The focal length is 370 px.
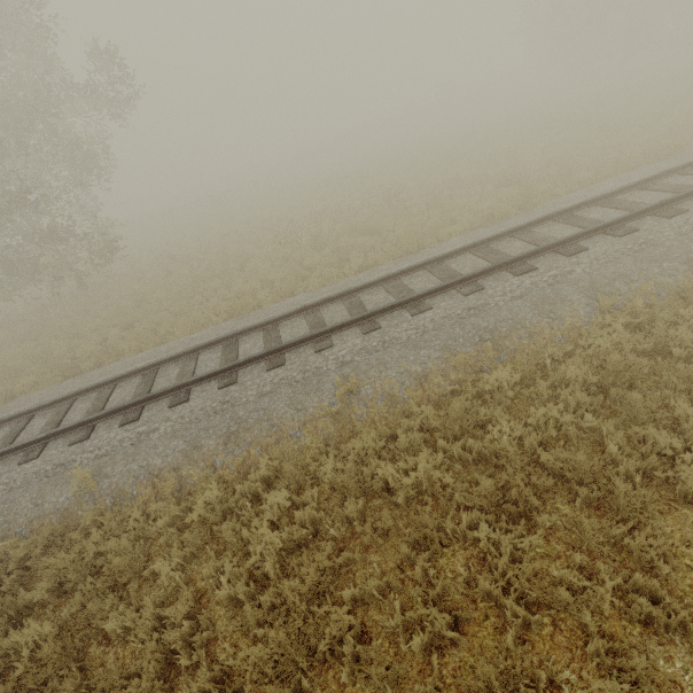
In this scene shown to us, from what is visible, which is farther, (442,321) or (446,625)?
(442,321)

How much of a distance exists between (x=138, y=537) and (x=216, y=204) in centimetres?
3267

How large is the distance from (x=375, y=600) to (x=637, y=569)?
2.77 meters

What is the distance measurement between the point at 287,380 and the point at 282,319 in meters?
2.45

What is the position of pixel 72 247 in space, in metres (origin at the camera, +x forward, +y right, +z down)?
(16.89, -12.75, -4.63)

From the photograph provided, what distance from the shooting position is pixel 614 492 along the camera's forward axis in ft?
14.9

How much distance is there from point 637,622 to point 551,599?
747 mm

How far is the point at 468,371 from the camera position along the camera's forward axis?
656 centimetres

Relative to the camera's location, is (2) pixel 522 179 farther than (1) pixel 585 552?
Yes

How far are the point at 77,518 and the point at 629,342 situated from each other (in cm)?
976

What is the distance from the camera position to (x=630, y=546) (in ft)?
12.4

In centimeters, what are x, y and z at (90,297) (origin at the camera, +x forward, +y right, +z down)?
(1868, -1321, -252)

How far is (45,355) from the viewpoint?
13040 mm

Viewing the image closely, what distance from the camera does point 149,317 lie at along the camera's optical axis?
45.1ft

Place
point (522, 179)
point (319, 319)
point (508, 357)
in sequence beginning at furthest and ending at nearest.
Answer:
point (522, 179) → point (319, 319) → point (508, 357)

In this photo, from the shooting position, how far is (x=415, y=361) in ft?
22.3

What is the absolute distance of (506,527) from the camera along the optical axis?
173 inches

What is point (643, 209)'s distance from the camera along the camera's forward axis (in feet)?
27.8

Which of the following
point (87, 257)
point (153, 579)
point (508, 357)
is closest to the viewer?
point (153, 579)

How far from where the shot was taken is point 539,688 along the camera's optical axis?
10.5ft

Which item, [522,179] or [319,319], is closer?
[319,319]
